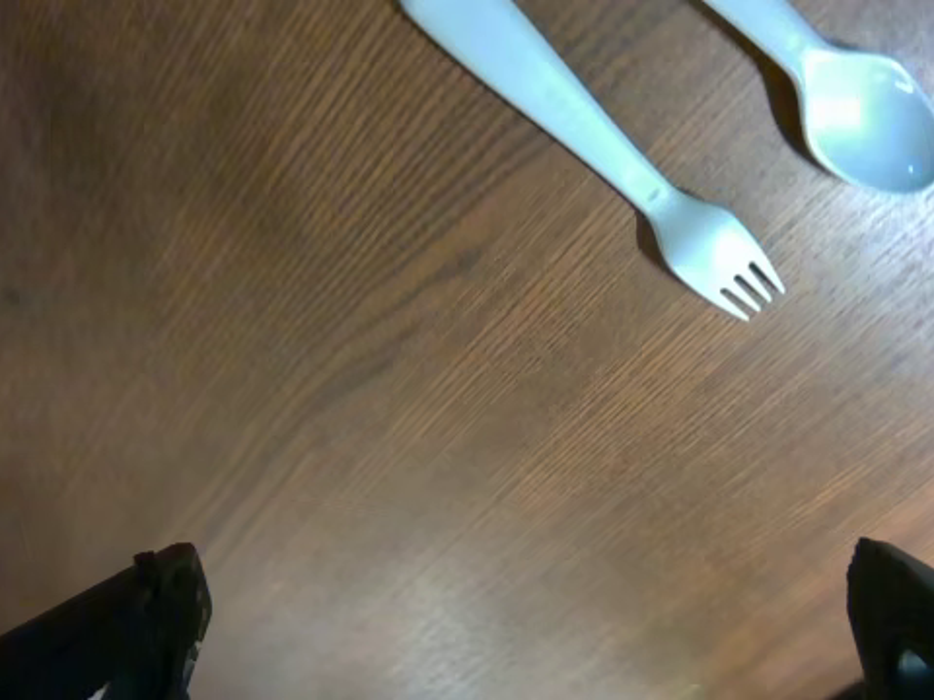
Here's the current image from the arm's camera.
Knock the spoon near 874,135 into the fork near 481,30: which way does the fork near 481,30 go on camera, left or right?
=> left
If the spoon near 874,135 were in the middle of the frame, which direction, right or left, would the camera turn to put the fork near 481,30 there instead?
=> left
